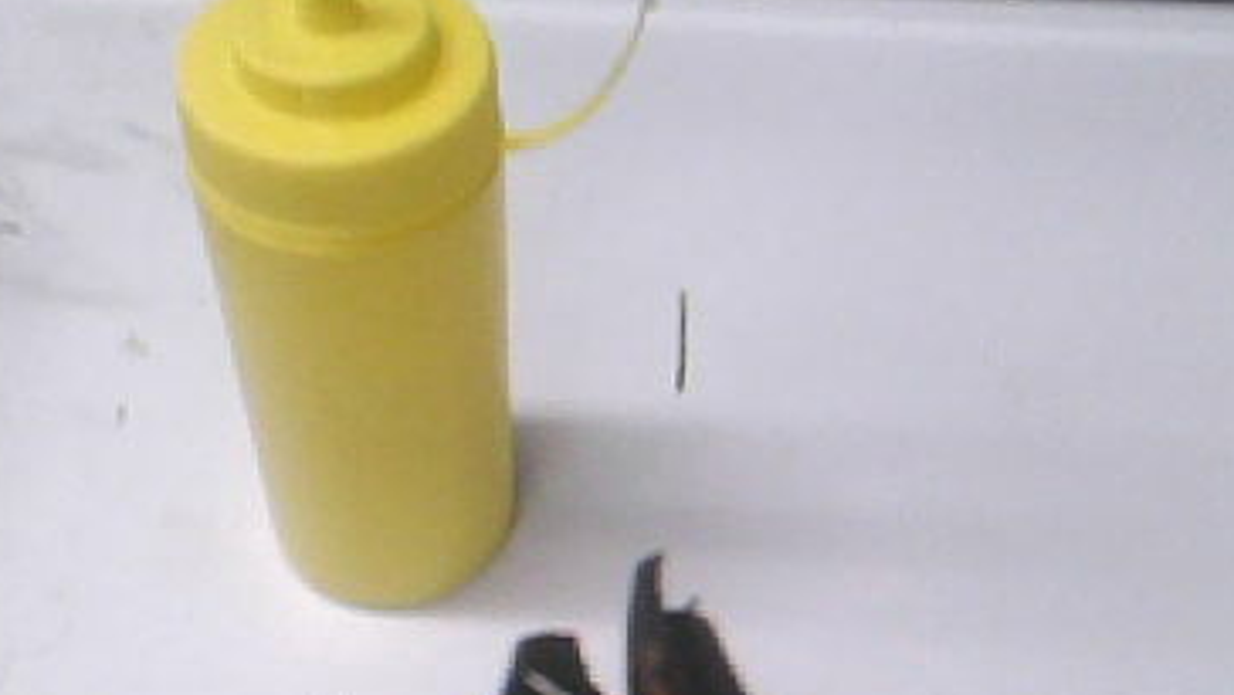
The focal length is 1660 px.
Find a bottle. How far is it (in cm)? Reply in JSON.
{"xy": [340, 103], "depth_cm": 29.9}
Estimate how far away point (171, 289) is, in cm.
48.6
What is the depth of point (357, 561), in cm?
40.0
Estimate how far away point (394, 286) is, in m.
0.32
